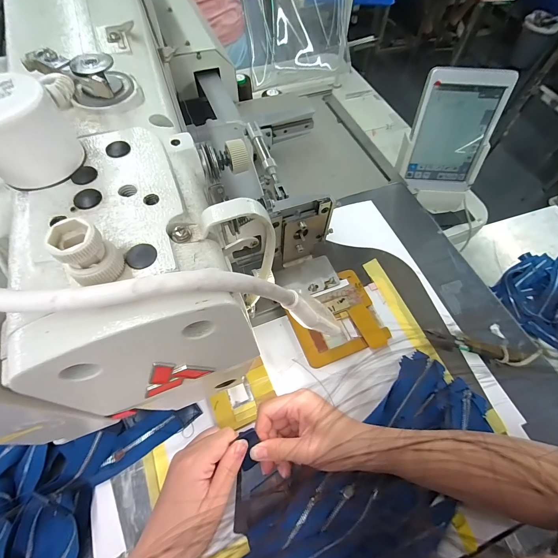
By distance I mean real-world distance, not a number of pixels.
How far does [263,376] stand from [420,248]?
0.303m

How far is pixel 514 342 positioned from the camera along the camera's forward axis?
38.1 cm

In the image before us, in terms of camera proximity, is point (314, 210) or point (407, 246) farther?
point (407, 246)

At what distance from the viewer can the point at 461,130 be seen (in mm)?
564

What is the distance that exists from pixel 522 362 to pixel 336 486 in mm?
272

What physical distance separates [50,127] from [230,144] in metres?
0.089

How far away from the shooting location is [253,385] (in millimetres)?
346

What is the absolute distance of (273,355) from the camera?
36.7cm

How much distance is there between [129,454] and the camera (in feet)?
1.011

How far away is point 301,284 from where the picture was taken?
0.403 m

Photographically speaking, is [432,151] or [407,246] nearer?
[407,246]

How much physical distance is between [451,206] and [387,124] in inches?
12.20

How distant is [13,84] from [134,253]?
89 millimetres

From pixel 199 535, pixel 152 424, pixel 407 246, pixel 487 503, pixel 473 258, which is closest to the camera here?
pixel 199 535

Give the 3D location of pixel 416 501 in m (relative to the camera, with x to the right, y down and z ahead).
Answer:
(0.140, 0.226, 0.295)

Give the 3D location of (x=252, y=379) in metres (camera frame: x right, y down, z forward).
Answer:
(-0.032, 0.120, 0.349)

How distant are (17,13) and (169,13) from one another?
18.09 inches

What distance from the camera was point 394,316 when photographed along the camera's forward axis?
394 mm

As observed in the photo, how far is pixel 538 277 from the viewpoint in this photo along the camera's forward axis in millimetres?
722

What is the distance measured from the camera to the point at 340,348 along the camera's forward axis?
1.216 ft

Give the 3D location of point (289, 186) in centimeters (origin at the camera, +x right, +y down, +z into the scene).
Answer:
(1.8, -16.5, 53.2)

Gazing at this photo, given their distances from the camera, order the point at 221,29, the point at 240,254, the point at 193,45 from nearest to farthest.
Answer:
the point at 240,254
the point at 193,45
the point at 221,29

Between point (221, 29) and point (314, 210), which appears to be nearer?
point (314, 210)
